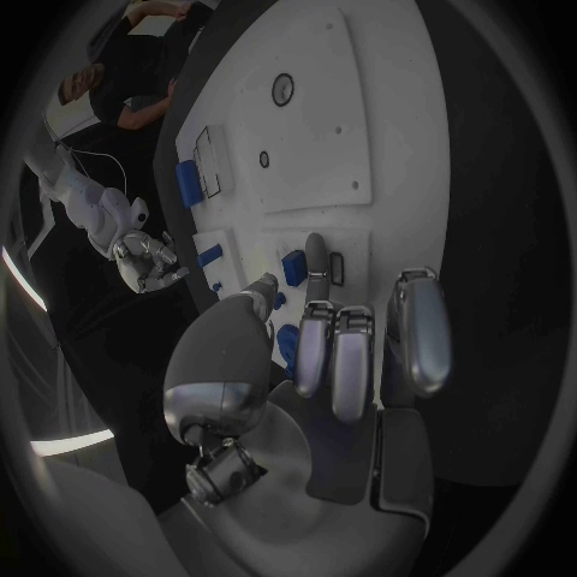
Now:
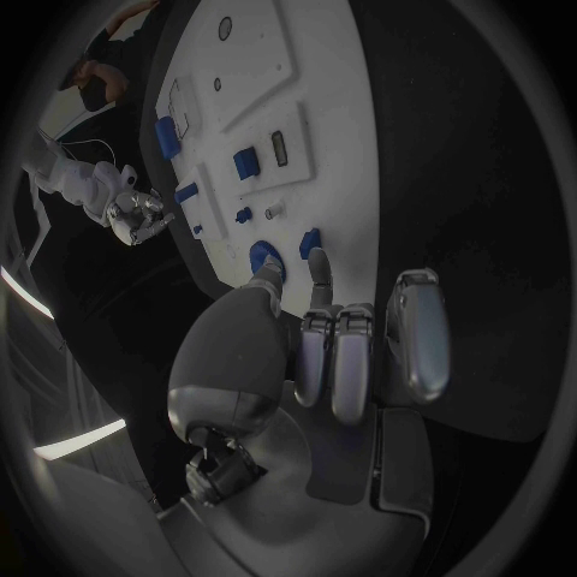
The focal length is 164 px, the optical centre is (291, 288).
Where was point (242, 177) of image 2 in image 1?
[289, 283]
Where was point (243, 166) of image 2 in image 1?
[293, 274]
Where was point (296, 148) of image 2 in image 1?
[355, 276]
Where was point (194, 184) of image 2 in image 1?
[218, 246]
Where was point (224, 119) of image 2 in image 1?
[268, 203]
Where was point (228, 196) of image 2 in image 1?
[260, 273]
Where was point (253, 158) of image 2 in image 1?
[303, 264]
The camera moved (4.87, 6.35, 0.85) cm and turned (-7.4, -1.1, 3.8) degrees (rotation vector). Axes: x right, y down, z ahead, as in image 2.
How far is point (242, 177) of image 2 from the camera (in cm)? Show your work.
Match in image 1: (289, 283)
Lens distortion: too large to triangulate
Depth by eye ≈ 14.1 cm
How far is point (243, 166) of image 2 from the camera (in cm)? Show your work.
Match in image 1: (293, 274)
Lens distortion: too large to triangulate
Depth by eye ≈ 13.2 cm
